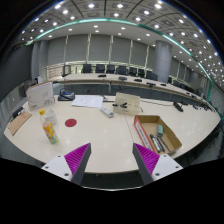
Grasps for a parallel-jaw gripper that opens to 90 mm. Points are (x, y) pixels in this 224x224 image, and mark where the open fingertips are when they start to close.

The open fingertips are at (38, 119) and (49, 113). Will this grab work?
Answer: Yes

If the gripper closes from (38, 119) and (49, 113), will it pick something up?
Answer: Yes

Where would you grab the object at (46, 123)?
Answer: [[39, 118], [48, 114]]

